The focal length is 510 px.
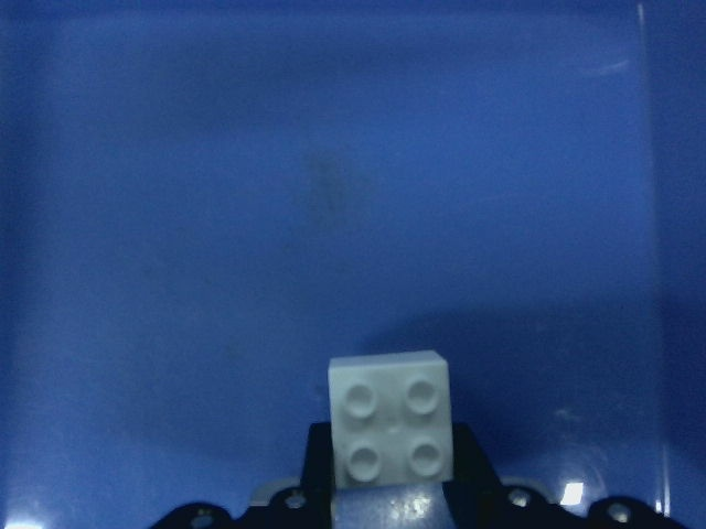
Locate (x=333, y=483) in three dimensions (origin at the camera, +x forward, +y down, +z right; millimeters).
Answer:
(132, 57, -6)

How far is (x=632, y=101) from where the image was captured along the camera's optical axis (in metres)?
0.160

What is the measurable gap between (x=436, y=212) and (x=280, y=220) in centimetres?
4.8

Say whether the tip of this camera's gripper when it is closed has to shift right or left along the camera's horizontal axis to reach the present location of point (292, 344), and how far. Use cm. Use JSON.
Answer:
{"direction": "left", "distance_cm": 3.2}

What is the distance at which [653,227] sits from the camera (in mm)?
157

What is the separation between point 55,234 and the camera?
0.521 ft

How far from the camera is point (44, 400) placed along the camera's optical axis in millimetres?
156

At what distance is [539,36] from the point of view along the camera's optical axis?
6.35 inches

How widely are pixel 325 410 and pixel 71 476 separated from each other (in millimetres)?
80

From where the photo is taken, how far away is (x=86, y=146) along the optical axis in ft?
0.526

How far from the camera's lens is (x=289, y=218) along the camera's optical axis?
158mm

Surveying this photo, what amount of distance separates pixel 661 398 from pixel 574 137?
8.4 cm

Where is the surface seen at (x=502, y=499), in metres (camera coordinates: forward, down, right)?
(0.112, 0.052, 0.032)

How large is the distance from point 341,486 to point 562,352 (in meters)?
0.077

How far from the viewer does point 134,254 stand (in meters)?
0.158

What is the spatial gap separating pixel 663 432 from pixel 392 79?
13.7 centimetres

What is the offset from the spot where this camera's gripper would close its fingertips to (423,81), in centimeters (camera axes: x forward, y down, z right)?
(0.0, -11.6, 0.9)

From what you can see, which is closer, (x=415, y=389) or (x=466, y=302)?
(x=415, y=389)

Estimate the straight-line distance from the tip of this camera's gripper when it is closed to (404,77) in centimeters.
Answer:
11.7

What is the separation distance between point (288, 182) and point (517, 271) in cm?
7.6

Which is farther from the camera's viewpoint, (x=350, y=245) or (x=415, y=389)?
(x=350, y=245)

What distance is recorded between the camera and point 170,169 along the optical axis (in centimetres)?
16.0

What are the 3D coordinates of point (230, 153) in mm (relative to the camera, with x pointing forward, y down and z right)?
(160, -34, -40)
